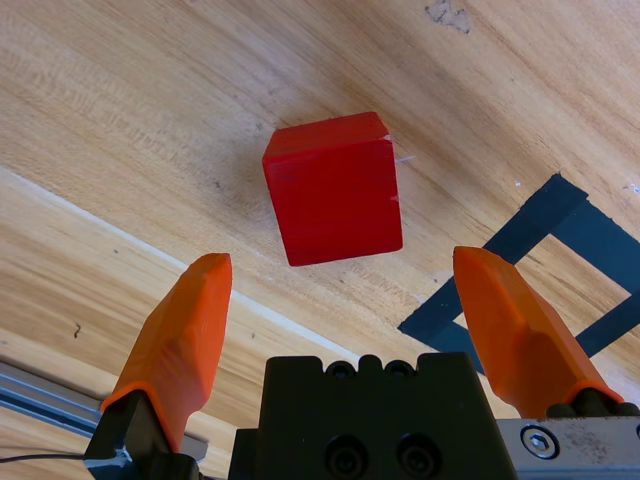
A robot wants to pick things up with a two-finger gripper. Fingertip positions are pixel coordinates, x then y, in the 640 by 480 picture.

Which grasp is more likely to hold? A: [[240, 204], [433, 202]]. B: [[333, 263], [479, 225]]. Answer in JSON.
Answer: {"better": "A", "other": "slips"}

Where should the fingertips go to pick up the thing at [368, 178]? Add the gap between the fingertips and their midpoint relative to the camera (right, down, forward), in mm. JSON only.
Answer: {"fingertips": [[254, 191], [415, 160]], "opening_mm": 63, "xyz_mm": [6, -26, 152]}

